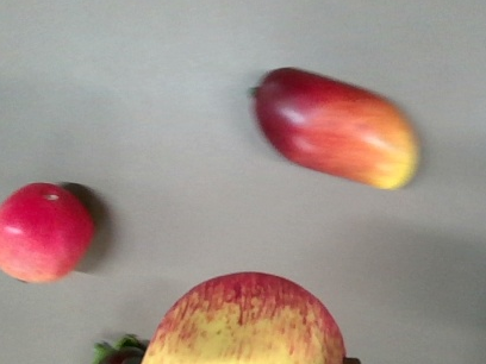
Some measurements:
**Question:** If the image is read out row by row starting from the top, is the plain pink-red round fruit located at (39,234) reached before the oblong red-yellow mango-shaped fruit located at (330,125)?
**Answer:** No

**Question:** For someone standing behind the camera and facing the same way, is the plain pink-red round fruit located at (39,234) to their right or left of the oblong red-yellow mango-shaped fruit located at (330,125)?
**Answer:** Left

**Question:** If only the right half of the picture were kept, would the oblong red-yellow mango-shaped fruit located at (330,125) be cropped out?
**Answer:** No

